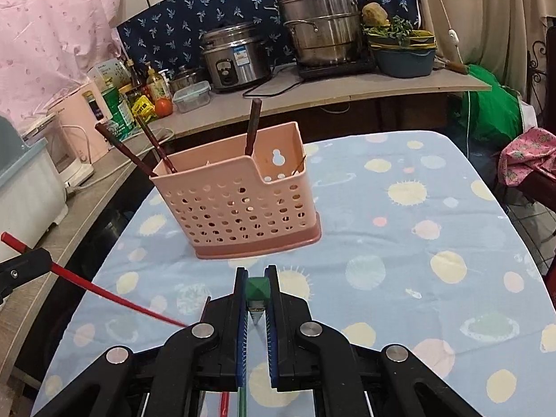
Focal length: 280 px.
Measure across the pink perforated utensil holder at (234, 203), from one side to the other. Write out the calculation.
Actual size ~ 15.9 cm
Edges: (221, 140), (251, 256)
Size in pixels = sqrt((251 - 221)**2 + (256 - 140)**2) = 120 px
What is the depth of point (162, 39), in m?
1.131
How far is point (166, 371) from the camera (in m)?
0.059
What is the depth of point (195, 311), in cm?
32.5
